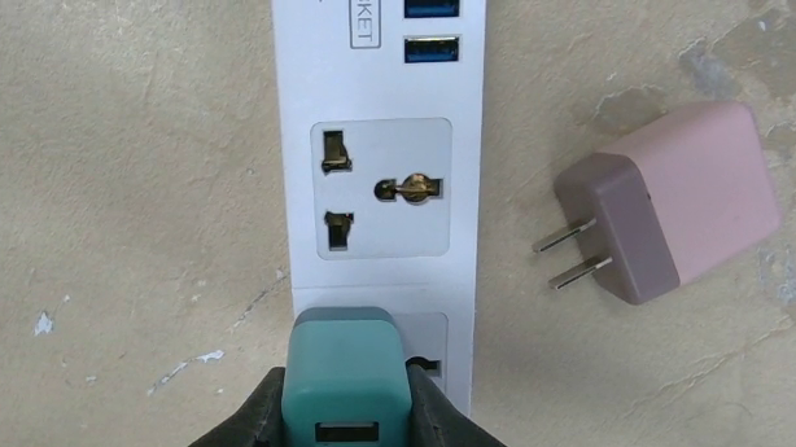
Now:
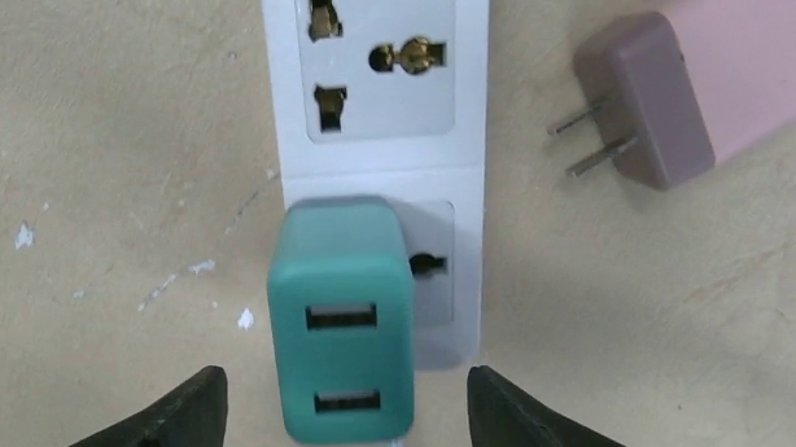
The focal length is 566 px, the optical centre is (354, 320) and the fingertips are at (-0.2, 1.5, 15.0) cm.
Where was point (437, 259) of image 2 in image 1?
[431, 362]
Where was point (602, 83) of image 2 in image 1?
[580, 209]
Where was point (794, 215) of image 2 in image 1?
[752, 321]
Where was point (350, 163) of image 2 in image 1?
[354, 278]
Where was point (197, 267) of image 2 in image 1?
[206, 356]
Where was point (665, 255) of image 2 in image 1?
[639, 357]
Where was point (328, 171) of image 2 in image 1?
[335, 284]
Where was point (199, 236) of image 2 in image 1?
[209, 328]
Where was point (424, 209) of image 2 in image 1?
[421, 319]
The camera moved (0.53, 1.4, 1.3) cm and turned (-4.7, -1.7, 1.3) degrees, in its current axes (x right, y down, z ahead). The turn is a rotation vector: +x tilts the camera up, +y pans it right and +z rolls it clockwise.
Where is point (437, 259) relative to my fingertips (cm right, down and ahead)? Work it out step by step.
In image 1: (431, 362)
Lens distortion: small
With the camera's turn undone = (431, 362) rotated by (4.7, 1.7, -1.3) degrees = (448, 314)
Disparity in y = 314 − 259 = 55 px
Pixels from centre = 314 − 320 = -6 px
Depth = (focal length × move down − pixels from centre × move ahead) / disparity = (566 × 1.4 − (-6) × 1.3) / 55 = (792.4 − (-7.8)) / 55 = 800.2 / 55 = 14.5 cm
Right of the camera = (x − centre x) × depth / focal length = (437 − 354) × 14.5 / 566 = 2.1 cm
Down from the camera = (y − centre y) × depth / focal length = (259 − 320) × 14.5 / 566 = -1.6 cm
Offset = (right, down, depth) − fingertips = (2.1, -1.6, 14.5) − (-0.2, 1.5, 15.0) = (2.3, -3.1, -0.5) cm
Between the fingers? no
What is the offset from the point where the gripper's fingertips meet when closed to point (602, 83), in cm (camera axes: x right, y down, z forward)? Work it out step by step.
In image 1: (580, 209)
Lens distortion: small
With the camera's turn undone = (580, 209) rotated by (4.7, 1.7, -1.3) degrees = (601, 153)
Disparity in y = 153 − 83 = 70 px
Pixels from centre = 153 − 320 = -167 px
Depth = (focal length × move down − pixels from centre × move ahead) / disparity = (566 × 1.4 − (-167) × 1.3) / 70 = (792.4 − (-217.1)) / 70 = 1009.5 / 70 = 14.4 cm
Right of the camera = (x − centre x) × depth / focal length = (602 − 354) × 14.4 / 566 = 6.3 cm
Down from the camera = (y − centre y) × depth / focal length = (83 − 320) × 14.4 / 566 = -6.0 cm
Offset = (right, down, depth) − fingertips = (6.3, -6.0, 14.4) − (-0.2, 1.5, 15.0) = (6.5, -7.5, -0.6) cm
Between the fingers? no
